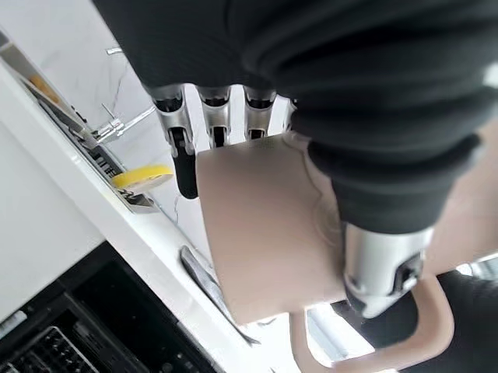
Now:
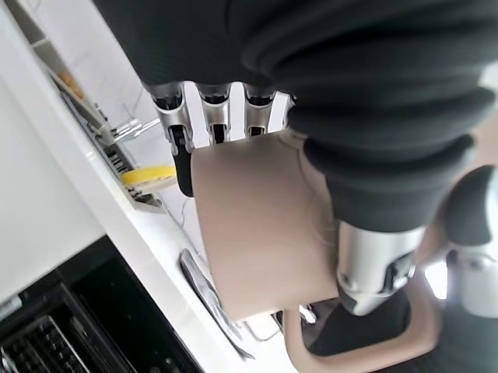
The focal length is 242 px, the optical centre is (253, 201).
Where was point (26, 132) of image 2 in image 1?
[8, 143]
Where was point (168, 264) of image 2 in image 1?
[169, 261]
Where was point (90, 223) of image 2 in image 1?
[86, 229]
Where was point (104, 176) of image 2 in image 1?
[94, 179]
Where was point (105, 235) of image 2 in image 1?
[104, 240]
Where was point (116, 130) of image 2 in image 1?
[97, 132]
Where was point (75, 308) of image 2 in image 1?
[82, 315]
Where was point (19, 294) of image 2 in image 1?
[21, 309]
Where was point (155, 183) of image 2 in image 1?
[145, 182]
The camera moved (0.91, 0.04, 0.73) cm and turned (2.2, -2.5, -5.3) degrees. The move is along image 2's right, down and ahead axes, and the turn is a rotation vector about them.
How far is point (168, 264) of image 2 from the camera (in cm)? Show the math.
Match in image 1: (169, 261)
Lens distortion: small
With the camera's turn undone = (169, 261) rotated by (-2.2, 2.5, 5.3) degrees = (174, 262)
Shift in x = 174 - 168 = 6 px, too small to triangulate
Depth ~ 43.8 cm
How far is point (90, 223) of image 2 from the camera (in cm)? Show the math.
Match in image 1: (86, 229)
Lens distortion: small
With the camera's turn undone = (86, 229) rotated by (-2.2, 2.5, 5.3) degrees = (98, 223)
Shift in x = 98 - 90 = 8 px, too small to triangulate
Depth ~ 42.0 cm
